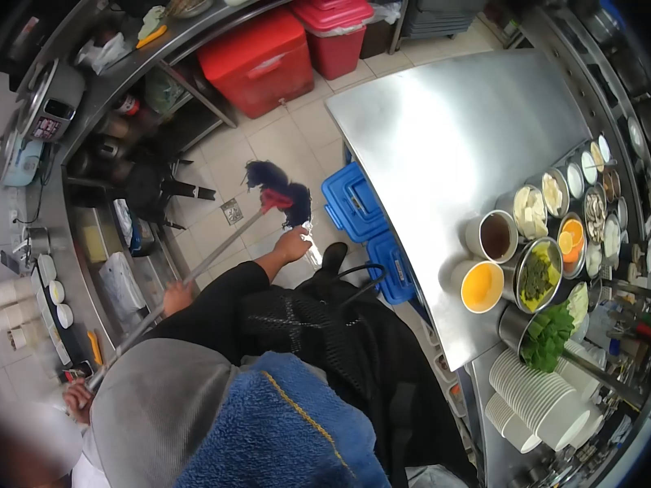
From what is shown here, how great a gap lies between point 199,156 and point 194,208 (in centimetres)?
34.5

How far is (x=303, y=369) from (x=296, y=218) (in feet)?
4.388

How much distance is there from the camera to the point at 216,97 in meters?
1.282

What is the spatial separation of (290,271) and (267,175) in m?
0.629

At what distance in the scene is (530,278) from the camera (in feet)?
1.327

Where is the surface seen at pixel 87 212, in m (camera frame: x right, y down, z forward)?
(-1.272, -0.175, 0.880)

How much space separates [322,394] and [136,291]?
1.168 meters

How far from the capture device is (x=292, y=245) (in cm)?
58.6

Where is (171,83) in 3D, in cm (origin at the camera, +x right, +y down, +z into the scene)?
(-66.2, -71.3, 77.9)

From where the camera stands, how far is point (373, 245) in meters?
0.971

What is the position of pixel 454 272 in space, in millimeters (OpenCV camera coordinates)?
(295, 65, 519)

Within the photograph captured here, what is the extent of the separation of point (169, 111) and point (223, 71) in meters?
0.346

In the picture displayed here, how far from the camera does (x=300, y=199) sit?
1.386m

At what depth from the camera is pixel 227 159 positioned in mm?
1430

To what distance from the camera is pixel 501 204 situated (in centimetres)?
49.4

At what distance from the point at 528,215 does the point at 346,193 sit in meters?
0.630

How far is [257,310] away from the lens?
0.252 m

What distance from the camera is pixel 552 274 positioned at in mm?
383
